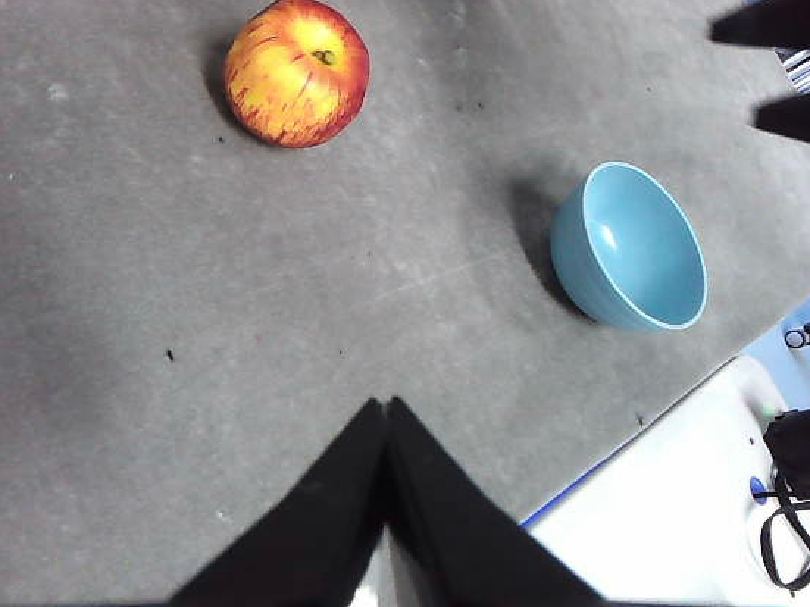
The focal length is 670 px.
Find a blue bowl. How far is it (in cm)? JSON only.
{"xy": [628, 262], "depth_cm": 50.6}
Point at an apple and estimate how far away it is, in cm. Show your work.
Location: (297, 59)
Opposite edges: (245, 126), (349, 22)
Apparent size = sqrt((349 - 245)^2 + (126 - 22)^2) = 147 px
Actual size ≈ 7.8 cm
Distance = focal length * actual size / apparent size = 670 * 7.8 / 147 = 35.6 cm
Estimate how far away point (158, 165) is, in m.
0.335
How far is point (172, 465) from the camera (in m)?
0.285
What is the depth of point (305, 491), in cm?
8.5
